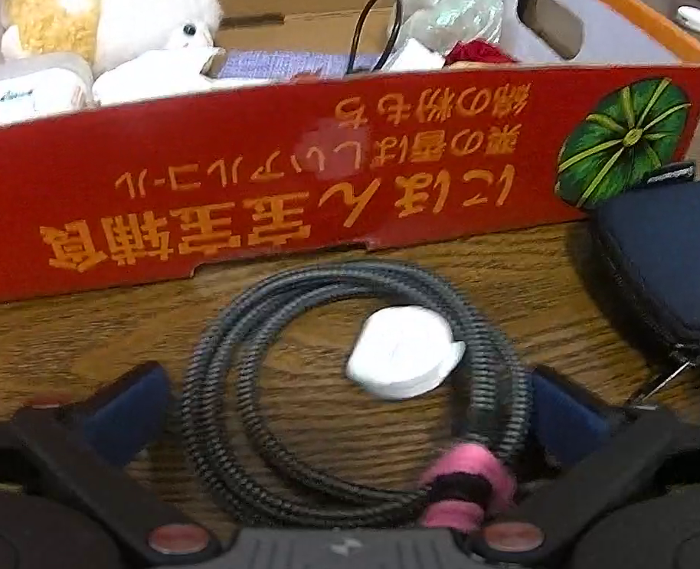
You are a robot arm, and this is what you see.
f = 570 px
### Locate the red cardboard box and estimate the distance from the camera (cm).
<199, 208>, 16.4 cm

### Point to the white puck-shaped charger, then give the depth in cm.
<402, 354>, 15.6 cm

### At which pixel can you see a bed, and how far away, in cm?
I can't tell, because I don't see any bed.

